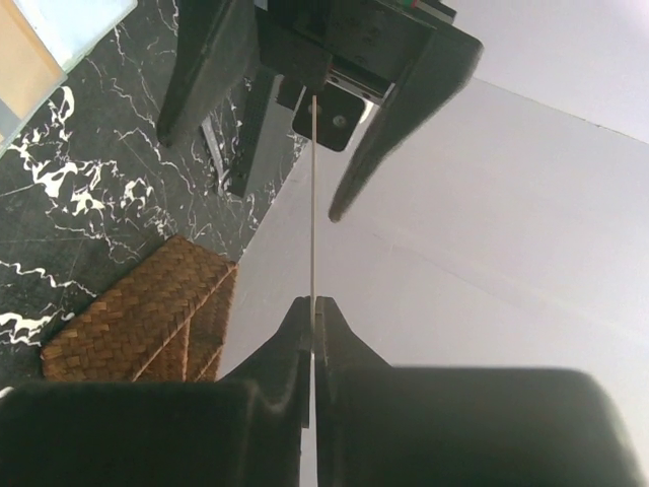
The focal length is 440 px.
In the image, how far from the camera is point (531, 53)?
2.626ft

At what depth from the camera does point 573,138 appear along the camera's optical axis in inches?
33.62

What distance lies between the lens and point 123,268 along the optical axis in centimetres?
41.1

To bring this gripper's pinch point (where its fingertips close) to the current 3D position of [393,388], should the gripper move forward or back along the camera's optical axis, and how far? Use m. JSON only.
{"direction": "back", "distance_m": 0.116}

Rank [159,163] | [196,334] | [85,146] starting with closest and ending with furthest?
[85,146] < [159,163] < [196,334]

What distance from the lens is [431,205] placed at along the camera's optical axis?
31.74 inches

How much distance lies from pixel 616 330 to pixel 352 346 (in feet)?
2.611

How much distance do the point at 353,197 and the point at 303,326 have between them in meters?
0.061

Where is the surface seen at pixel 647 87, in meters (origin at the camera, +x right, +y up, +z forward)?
(0.554, 0.267, 0.754)

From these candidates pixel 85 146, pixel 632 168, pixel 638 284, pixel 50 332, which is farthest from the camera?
pixel 632 168

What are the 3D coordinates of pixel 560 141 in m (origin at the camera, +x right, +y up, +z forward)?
(0.456, 0.197, 0.852)

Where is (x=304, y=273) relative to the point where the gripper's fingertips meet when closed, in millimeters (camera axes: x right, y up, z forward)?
(-31, -31, 610)

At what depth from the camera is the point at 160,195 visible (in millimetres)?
422

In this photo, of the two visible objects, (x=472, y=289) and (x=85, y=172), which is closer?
(x=85, y=172)

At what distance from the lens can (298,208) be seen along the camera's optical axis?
2.627 ft

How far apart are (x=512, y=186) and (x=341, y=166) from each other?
320 millimetres

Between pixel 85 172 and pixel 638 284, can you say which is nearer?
pixel 85 172

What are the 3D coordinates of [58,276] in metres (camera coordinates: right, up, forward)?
(-0.203, -0.025, 0.330)

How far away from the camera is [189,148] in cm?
43.3

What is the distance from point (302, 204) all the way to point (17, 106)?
23.37 inches

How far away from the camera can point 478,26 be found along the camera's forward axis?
31.57 inches

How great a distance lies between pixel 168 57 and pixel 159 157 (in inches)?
3.48

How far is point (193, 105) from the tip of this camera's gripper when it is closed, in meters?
0.083

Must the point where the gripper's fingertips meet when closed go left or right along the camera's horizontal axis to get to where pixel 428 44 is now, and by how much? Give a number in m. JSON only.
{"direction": "right", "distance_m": 0.041}

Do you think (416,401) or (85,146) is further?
(85,146)

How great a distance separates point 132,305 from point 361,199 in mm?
499

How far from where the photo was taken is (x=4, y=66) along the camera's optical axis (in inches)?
8.05
